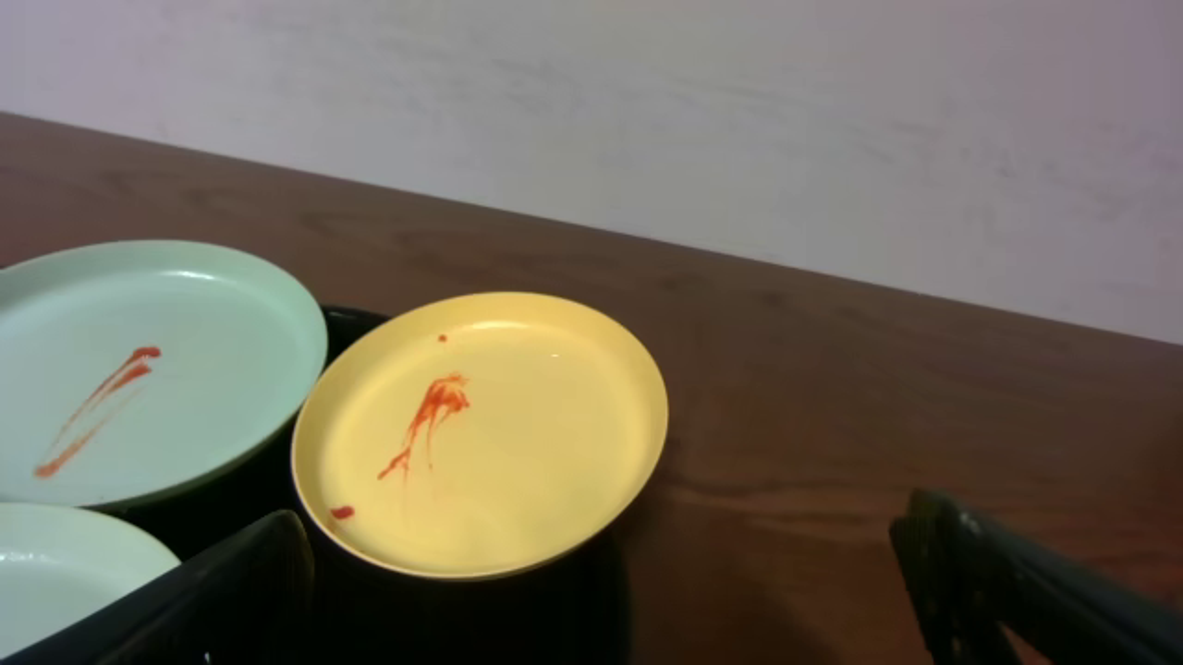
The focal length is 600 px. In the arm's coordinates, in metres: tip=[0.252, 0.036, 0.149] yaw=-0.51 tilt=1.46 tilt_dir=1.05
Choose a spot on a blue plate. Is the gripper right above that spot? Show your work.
Blue plate: pixel (150, 361)
Where the gripper would land: below the picture
Offset right in the picture ≈ -0.218 m
Offset up in the picture ≈ 0.199 m
Picture right, in the arm's axes = (cos(yaw), sin(yaw)) = (cos(-0.51), sin(-0.51)) = (0.873, -0.488)
Picture up, in the arm's axes = (-sin(yaw), cos(yaw)) = (0.488, 0.873)
Move = offset right · picture right + offset up · picture up = -0.218 · (0.873, -0.488) + 0.199 · (0.488, 0.873) = (-0.093, 0.280) m
Goal = tip + move = (0.252, 0.036) + (-0.093, 0.280) = (0.159, 0.316) m
Distance to move = √((-0.093)² + 0.280²) = 0.295 m
Lined up (within 0.02 m)? 0.295 ≥ 0.02, so no
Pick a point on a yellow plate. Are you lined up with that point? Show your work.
Yellow plate: pixel (492, 435)
Where the gripper would land: below the picture
Offset right in the picture ≈ -0.031 m
Offset up in the picture ≈ 0.177 m
Picture right, in the arm's axes = (cos(yaw), sin(yaw)) = (cos(-0.51), sin(-0.51)) = (0.873, -0.488)
Picture up, in the arm's axes = (-sin(yaw), cos(yaw)) = (0.488, 0.873)
Move = offset right · picture right + offset up · picture up = -0.031 · (0.873, -0.488) + 0.177 · (0.488, 0.873) = (0.059, 0.170) m
Goal = tip + move = (0.252, 0.036) + (0.059, 0.170) = (0.311, 0.206) m
Distance to move = √(0.059² + 0.170²) = 0.180 m
Lined up (within 0.02 m)? 0.180 ≥ 0.02, so no
